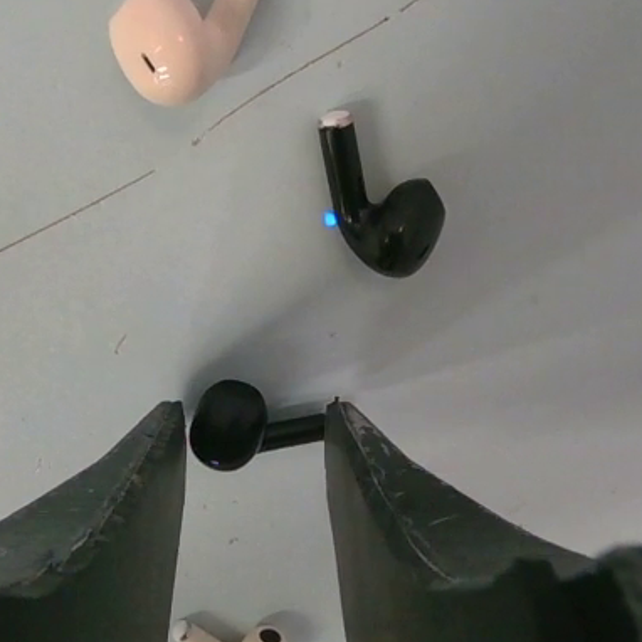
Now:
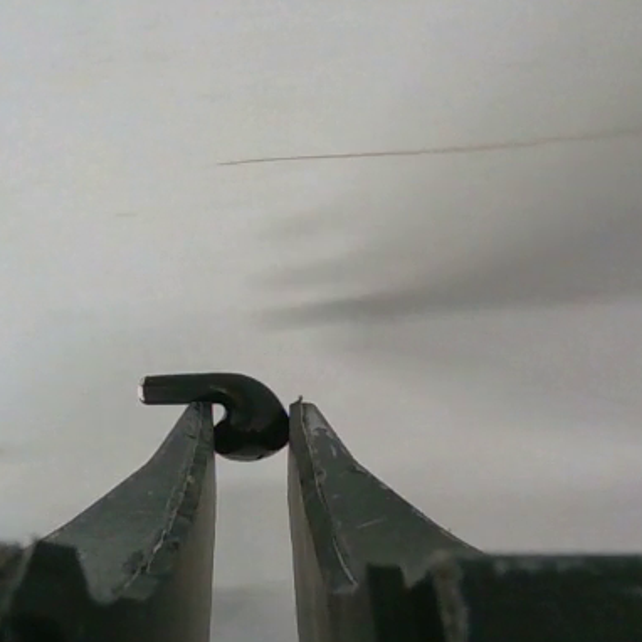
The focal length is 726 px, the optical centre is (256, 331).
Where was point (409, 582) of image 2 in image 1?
on the gripper
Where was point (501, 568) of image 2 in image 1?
on the gripper
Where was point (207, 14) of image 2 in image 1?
out of view
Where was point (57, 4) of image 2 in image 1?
out of view
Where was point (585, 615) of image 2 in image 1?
on the gripper
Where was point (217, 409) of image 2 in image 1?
on the gripper
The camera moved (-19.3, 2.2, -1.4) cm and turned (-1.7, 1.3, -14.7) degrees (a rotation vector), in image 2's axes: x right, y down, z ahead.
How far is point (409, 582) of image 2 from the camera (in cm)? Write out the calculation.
Match in image 1: it moves with the camera, so can't triangulate
Depth ≈ 4.2 cm
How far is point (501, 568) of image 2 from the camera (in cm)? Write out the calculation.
Match in image 1: it moves with the camera, so can't triangulate
Depth ≈ 3.4 cm
